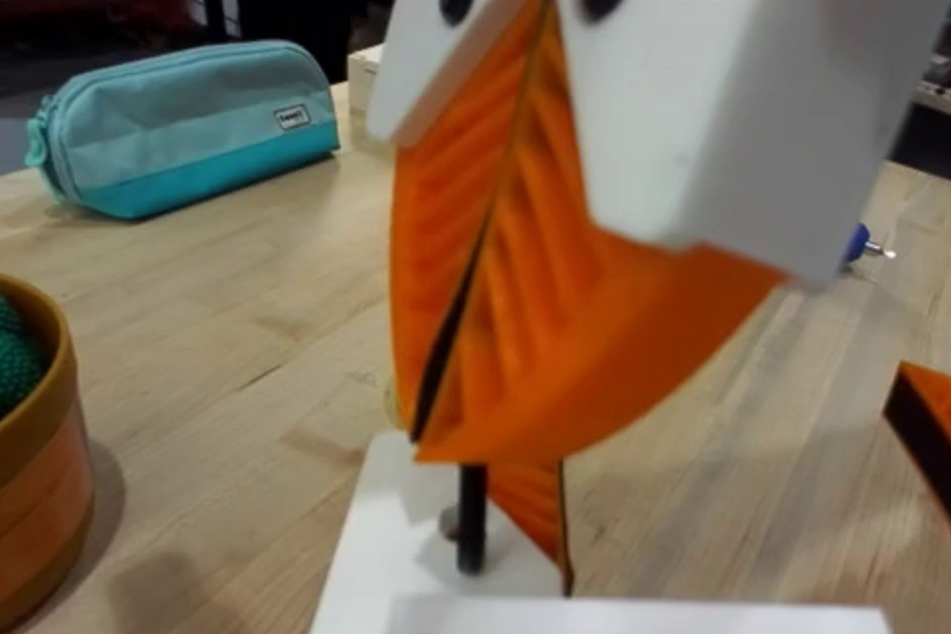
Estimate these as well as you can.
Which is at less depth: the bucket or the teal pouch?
The bucket, I think.
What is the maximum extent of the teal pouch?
I make the teal pouch about 22.1 cm.
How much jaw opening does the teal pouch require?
Around 10.0 cm, I'd say.
